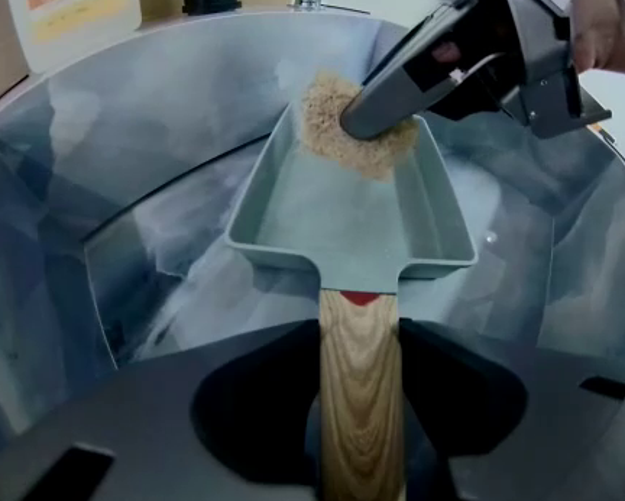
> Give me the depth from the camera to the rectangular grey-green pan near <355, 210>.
About 7.3 inches.
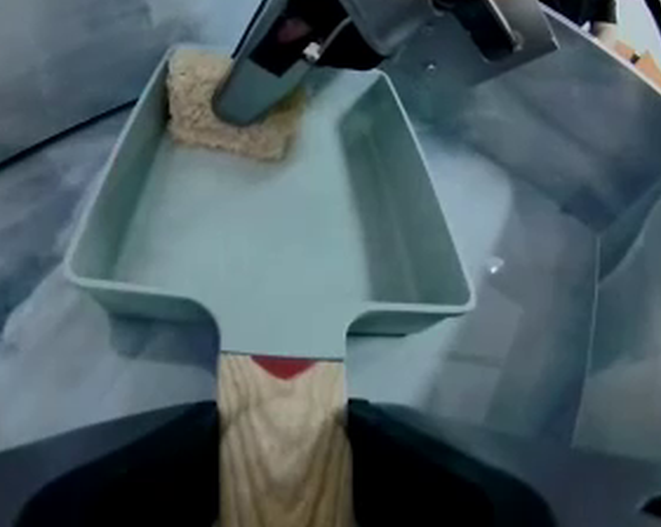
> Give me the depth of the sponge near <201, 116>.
About 7.8 inches.
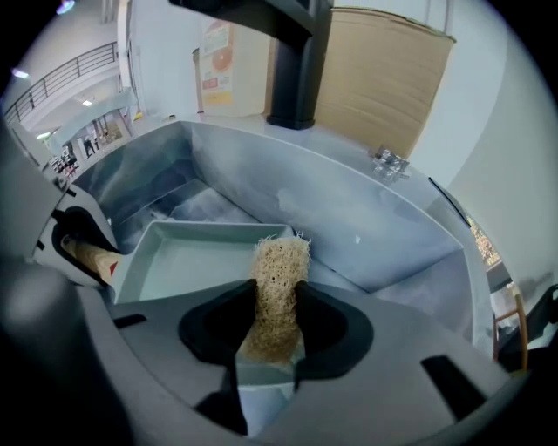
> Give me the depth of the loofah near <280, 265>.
About 3.9 inches.
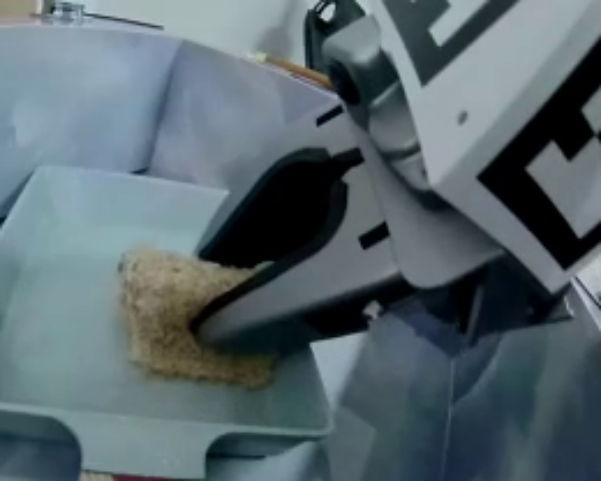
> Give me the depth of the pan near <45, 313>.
About 5.9 inches.
